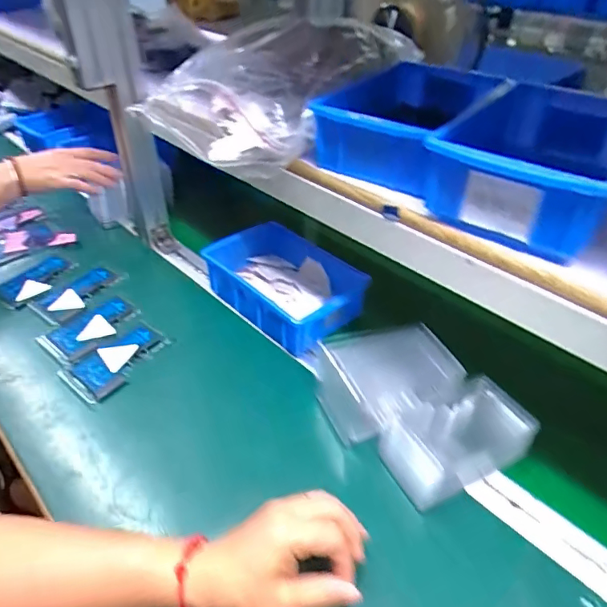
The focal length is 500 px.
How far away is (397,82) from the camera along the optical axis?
1.772 ft

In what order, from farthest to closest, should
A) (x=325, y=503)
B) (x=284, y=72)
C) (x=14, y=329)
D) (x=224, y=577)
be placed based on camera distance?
(x=14, y=329) → (x=284, y=72) → (x=325, y=503) → (x=224, y=577)

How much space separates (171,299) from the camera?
2.238ft

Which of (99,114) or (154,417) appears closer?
(154,417)

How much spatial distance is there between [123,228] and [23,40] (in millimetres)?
474

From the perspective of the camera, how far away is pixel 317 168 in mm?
486

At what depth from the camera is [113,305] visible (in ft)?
2.146

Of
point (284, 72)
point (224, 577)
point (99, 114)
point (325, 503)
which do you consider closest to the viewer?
point (224, 577)

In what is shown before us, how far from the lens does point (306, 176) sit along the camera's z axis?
1.631 ft

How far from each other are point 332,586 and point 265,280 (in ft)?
1.283

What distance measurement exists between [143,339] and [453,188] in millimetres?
412

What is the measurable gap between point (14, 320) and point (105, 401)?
214mm

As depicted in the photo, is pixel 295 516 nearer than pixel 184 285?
Yes

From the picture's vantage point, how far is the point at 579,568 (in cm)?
43.5

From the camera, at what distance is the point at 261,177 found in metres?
0.494

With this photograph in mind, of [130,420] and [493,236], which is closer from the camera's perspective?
[493,236]

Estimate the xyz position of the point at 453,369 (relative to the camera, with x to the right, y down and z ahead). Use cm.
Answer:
(15.4, 6.7, 51.8)

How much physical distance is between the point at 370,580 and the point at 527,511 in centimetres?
15.8

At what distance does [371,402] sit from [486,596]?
0.585ft

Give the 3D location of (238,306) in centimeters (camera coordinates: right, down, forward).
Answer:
(-8.5, 0.4, 64.4)

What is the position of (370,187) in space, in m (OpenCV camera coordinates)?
(0.062, -0.110, 0.465)

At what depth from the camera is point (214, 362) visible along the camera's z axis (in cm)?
61.2

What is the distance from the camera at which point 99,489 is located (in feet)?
1.801
